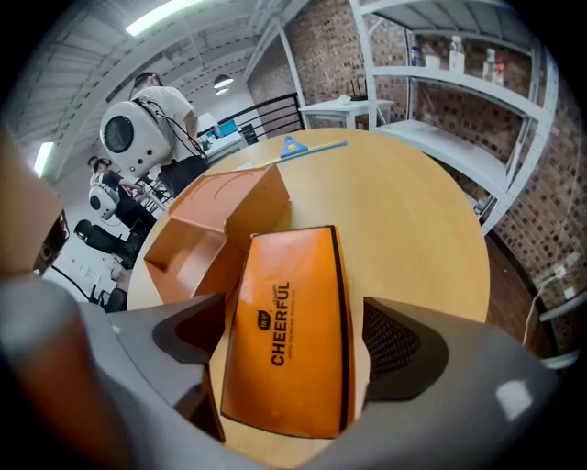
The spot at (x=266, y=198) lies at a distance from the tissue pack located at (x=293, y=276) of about 0.142 m.
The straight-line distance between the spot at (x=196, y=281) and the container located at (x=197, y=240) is 0.101 m.
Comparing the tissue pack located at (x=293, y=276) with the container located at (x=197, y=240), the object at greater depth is the container.
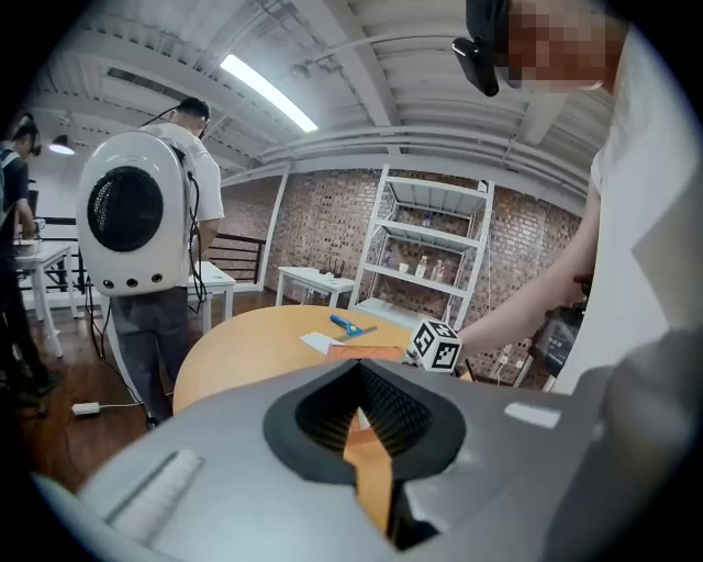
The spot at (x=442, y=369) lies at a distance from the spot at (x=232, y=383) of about 0.417 m.
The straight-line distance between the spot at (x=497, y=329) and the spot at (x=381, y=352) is 0.338 m.
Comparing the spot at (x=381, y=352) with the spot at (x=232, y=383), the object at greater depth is the spot at (x=381, y=352).
